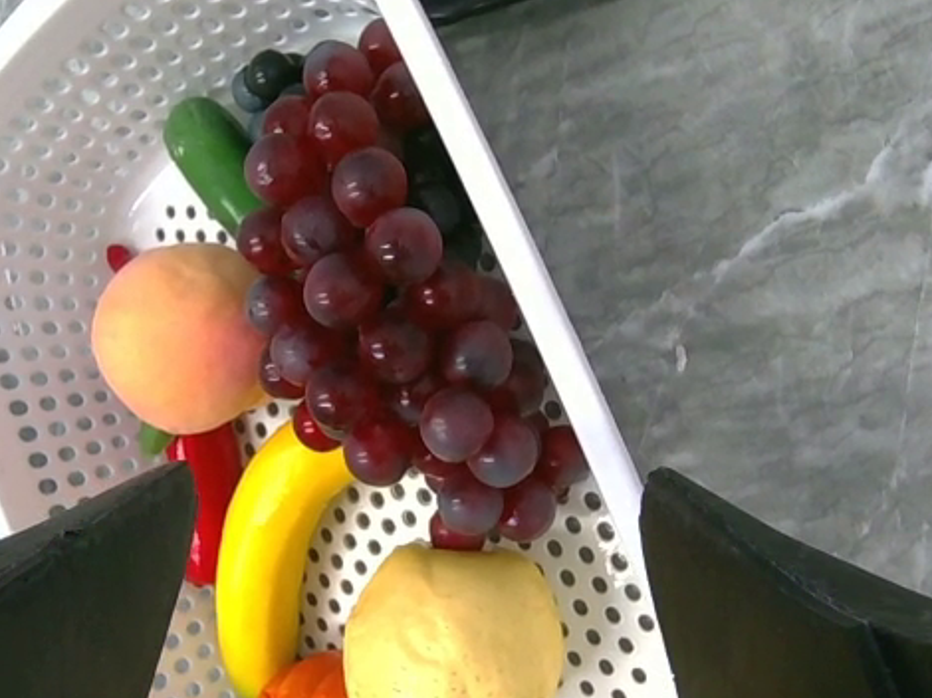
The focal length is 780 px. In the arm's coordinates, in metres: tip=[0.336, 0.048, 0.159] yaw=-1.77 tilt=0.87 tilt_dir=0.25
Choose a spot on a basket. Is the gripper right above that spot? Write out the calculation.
Basket: pixel (504, 234)
Going straight down, the gripper lands at: (616, 394)
Gap right in the picture ≈ -0.005 m
Gap up in the picture ≈ 0.050 m
Picture right, in the arm's axes = (cos(yaw), sin(yaw)) = (cos(-1.77), sin(-1.77)) = (-0.198, -0.980)
Picture up, in the arm's axes = (-sin(yaw), cos(yaw)) = (0.980, -0.198)
Move = gap right × picture right + gap up × picture up = -0.005 × (-0.198, -0.980) + 0.050 × (0.980, -0.198) = (0.050, -0.005) m
Goal = tip + move = (0.336, 0.048) + (0.050, -0.005) = (0.386, 0.043) m
Length of the move = √(0.050² + (-0.005)²) = 0.050 m
Lined up (within 0.02 m)? 0.050 ≥ 0.02, so no
